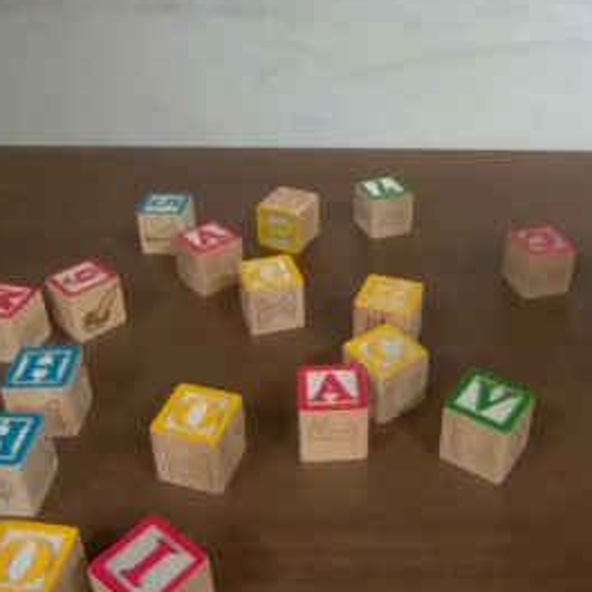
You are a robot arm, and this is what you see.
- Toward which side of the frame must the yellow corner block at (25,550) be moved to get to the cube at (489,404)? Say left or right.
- right
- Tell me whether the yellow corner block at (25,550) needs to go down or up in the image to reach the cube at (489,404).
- up
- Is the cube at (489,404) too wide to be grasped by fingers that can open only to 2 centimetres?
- yes
